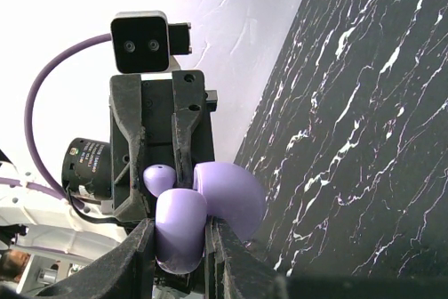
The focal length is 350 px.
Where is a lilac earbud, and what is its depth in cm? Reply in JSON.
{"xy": [160, 176], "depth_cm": 15.2}
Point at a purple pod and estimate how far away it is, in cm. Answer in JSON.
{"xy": [181, 207], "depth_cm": 12.9}
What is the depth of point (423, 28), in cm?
31.2
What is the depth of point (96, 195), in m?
0.314
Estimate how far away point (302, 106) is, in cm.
51.8
